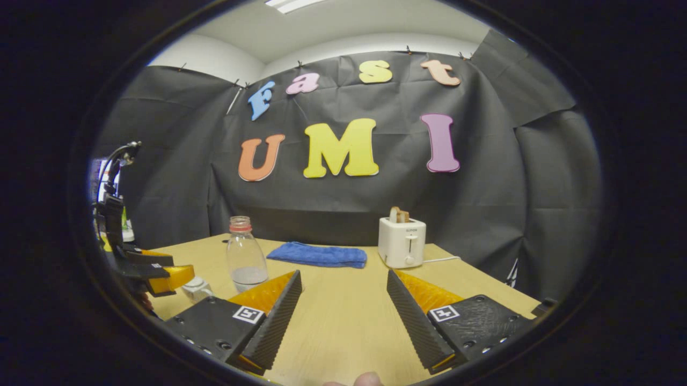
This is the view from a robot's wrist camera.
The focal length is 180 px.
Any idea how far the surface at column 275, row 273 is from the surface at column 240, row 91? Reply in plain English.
approx 188.2 cm
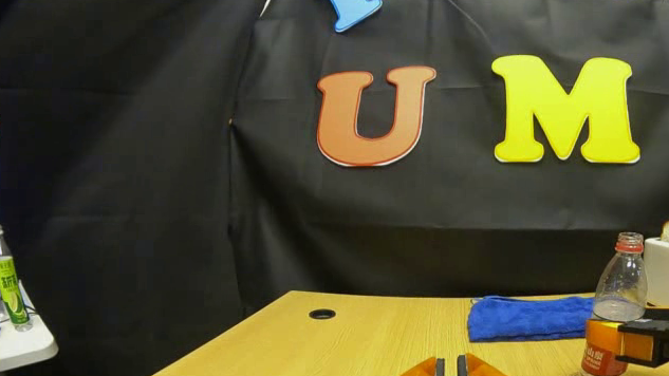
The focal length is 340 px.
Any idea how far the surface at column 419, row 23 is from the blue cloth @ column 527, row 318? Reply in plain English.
approx 84.5 cm
